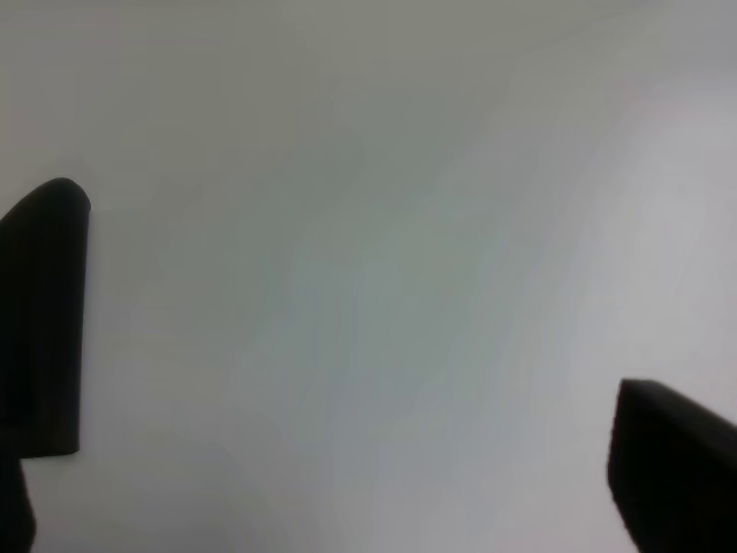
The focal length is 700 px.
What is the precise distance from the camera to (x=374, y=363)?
0.405 metres

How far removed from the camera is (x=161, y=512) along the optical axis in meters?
0.362

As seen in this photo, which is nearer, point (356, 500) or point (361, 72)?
point (356, 500)

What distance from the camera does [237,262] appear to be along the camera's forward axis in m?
0.444

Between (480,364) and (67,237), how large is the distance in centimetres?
26.0

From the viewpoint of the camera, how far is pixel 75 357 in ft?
1.325

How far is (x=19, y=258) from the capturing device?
0.421 m

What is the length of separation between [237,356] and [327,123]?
189 millimetres

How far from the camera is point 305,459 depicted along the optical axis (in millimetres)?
376

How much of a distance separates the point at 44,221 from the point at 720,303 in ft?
1.340

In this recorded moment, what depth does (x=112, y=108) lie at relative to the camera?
508 millimetres

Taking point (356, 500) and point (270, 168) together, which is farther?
point (270, 168)

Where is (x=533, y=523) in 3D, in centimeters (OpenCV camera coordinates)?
(7.9, 11.6, 35.5)

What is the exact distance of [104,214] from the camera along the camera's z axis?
18.30 inches

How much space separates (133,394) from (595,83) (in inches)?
15.13

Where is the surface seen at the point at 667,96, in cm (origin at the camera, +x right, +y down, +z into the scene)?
(21.0, -14.0, 51.4)

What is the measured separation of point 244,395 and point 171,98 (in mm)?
241

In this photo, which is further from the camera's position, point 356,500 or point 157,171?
point 157,171

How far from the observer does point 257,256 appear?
447 millimetres

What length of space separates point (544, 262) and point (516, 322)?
0.157 ft

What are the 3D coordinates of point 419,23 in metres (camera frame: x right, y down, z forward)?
(0.035, -0.209, 0.556)
